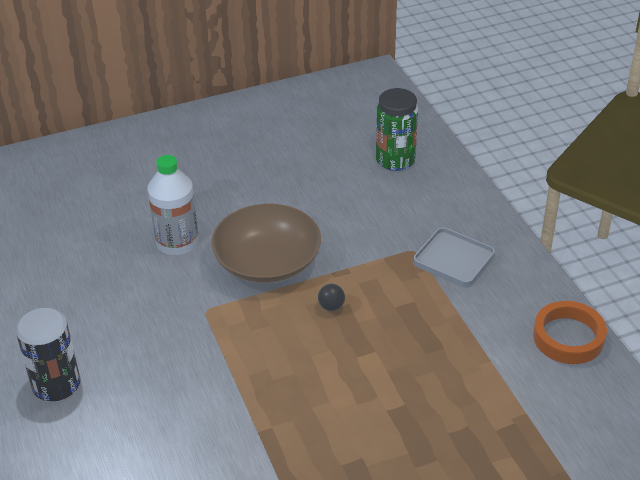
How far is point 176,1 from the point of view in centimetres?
191.2

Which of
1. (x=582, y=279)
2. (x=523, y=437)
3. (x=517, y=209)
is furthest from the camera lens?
(x=517, y=209)

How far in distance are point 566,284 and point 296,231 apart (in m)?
0.42

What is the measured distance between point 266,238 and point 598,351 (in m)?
0.53

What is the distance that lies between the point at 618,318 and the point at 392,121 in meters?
1.24

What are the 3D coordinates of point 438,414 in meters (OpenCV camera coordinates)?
(0.157, 0.232, 1.515)

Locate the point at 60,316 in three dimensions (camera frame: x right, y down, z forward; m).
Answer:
(-0.339, 0.100, 1.491)

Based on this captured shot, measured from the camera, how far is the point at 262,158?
1926 mm

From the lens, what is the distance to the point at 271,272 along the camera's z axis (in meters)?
1.72

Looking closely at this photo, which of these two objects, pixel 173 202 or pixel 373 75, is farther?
pixel 373 75

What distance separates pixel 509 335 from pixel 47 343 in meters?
0.64

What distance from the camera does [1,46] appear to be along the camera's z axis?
1844 mm

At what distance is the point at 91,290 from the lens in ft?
5.58

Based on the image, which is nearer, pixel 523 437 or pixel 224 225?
pixel 523 437

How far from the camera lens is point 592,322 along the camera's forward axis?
161.5cm

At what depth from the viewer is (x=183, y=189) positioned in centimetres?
168.6

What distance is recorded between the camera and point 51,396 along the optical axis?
60.22 inches

